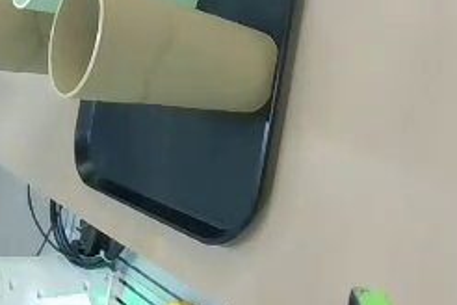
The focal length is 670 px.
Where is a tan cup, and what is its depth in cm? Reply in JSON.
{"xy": [129, 47], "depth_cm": 42.8}
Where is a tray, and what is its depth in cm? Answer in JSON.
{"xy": [190, 168], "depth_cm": 59.6}
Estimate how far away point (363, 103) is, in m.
0.43
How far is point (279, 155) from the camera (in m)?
0.50
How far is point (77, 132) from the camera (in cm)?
78.0
